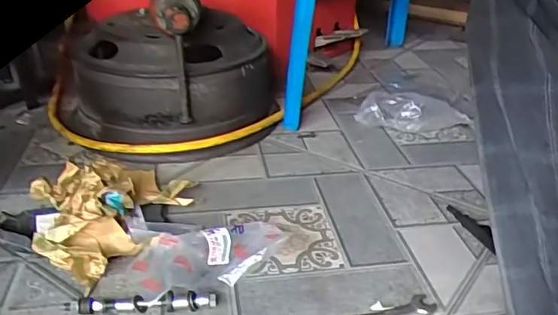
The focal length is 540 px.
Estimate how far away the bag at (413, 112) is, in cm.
110.8
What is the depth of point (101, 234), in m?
0.73
